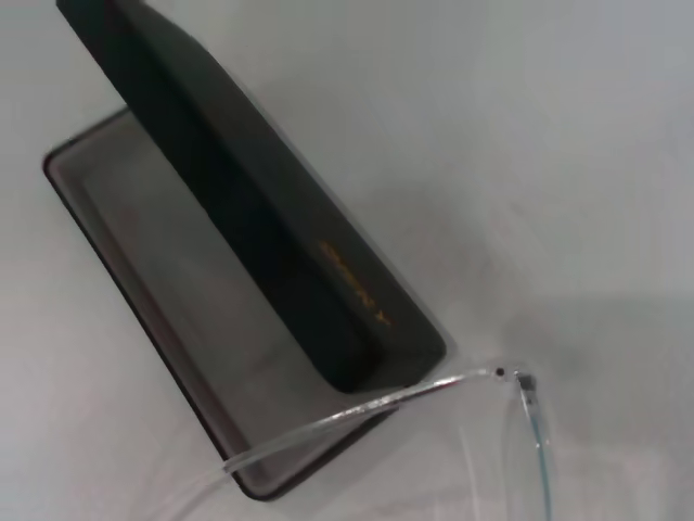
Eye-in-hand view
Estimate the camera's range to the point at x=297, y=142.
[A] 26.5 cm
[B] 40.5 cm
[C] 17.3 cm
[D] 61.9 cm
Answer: [A]
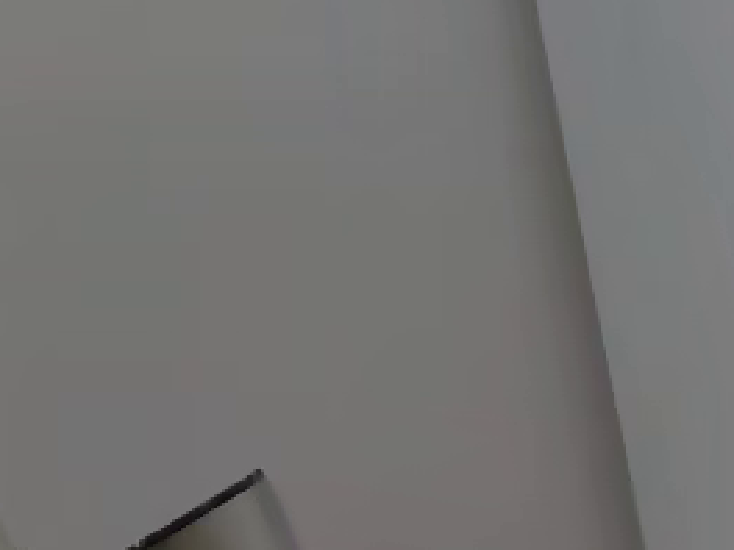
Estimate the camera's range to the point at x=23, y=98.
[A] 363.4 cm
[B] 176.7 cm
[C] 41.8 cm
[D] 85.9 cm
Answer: [D]
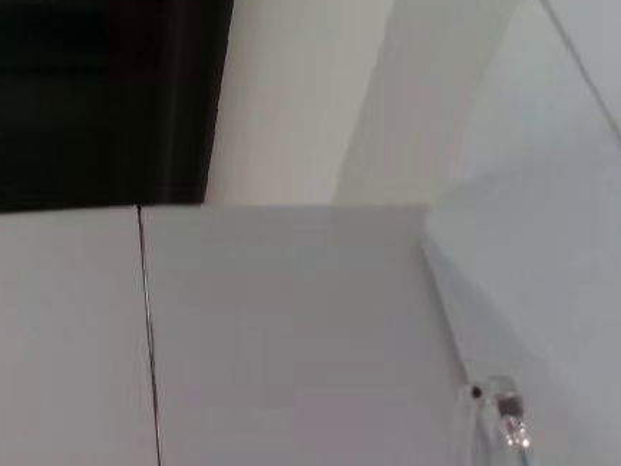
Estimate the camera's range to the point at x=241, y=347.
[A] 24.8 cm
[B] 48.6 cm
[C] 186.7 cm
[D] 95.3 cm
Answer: [D]
